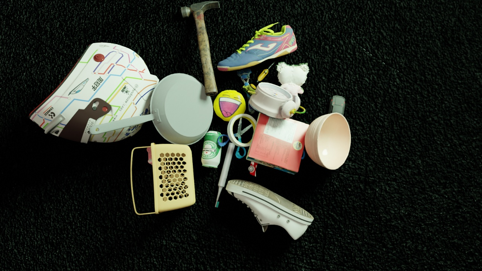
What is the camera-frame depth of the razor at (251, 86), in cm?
101.8
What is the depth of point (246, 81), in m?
1.014
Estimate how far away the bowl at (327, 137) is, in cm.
93.3
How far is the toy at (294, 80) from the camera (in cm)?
100.6
